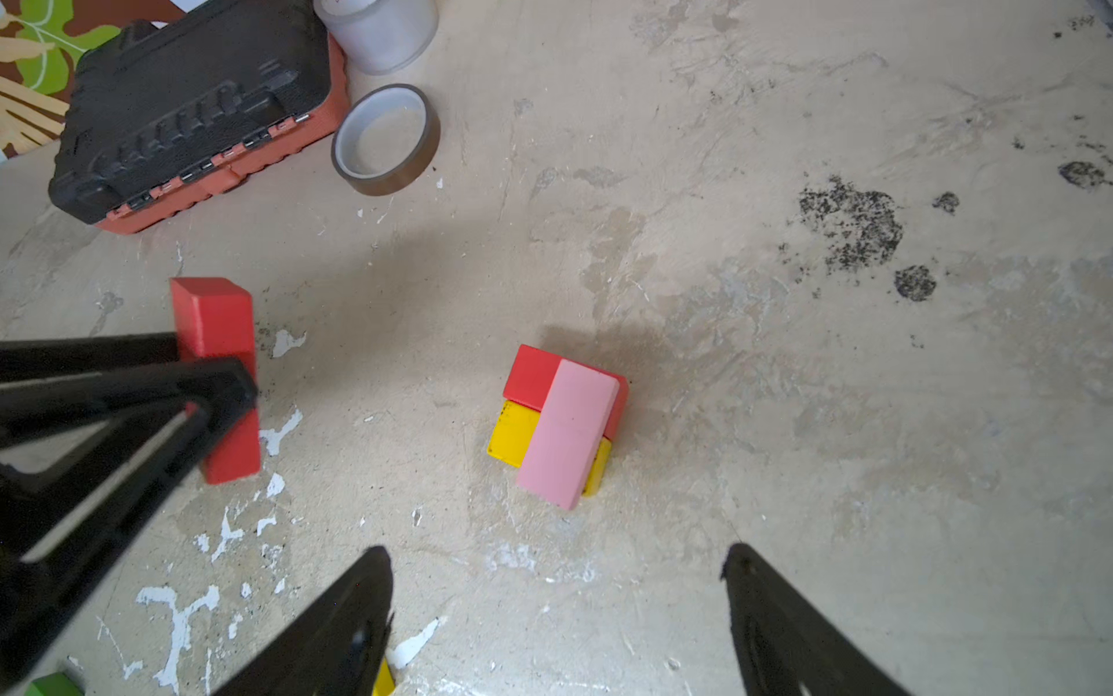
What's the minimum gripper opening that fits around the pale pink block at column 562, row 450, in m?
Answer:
0.030
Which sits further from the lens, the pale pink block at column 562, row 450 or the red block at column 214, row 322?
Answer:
pale pink block
